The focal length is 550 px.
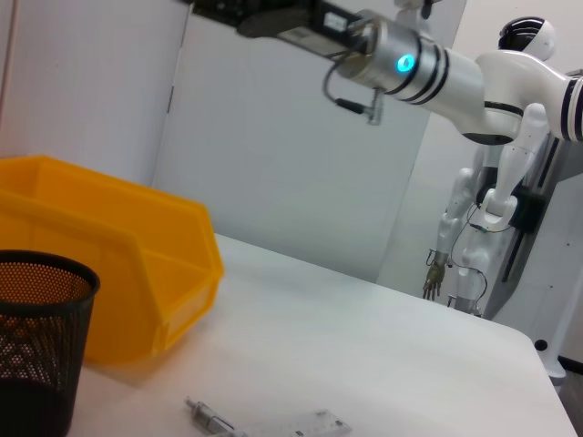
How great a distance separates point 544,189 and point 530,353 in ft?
4.622

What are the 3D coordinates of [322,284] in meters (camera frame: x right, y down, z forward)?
(0.053, 0.089, 0.773)

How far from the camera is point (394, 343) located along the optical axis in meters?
0.642

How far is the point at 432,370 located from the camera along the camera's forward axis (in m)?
0.600

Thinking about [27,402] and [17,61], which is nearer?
[27,402]

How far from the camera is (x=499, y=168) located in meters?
1.866

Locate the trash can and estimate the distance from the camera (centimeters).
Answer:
(118, 264), 41.8 centimeters

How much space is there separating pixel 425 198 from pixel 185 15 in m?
1.986

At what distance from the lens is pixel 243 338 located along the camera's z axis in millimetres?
561

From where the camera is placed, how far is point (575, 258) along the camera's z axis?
1.922 metres

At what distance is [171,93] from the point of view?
886 millimetres

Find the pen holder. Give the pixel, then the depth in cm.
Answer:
(36, 346), 31.7 cm

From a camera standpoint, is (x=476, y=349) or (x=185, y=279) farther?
(x=476, y=349)

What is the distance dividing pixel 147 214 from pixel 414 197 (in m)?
2.251

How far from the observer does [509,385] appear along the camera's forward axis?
613 mm

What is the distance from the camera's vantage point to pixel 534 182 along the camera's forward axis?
1981 mm

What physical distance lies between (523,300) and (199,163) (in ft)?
4.984

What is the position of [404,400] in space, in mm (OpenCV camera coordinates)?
(112, 169, 523)
